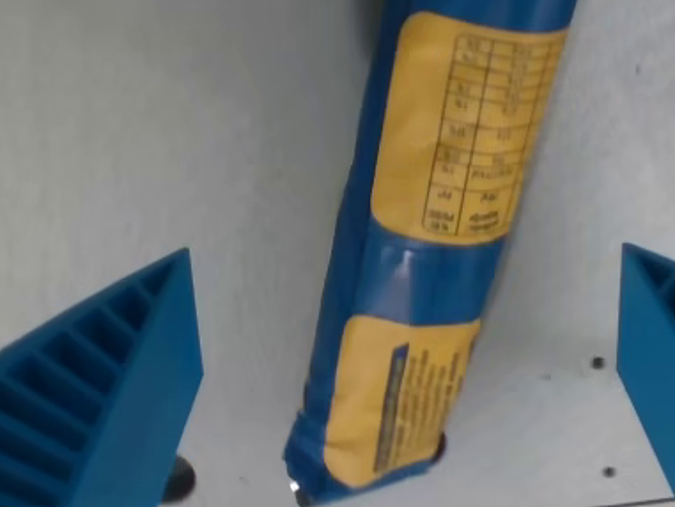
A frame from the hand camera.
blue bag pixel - <442, 188>
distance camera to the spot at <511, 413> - 28.9 cm.
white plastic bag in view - Nope.
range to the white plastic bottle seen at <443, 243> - Not in frame.
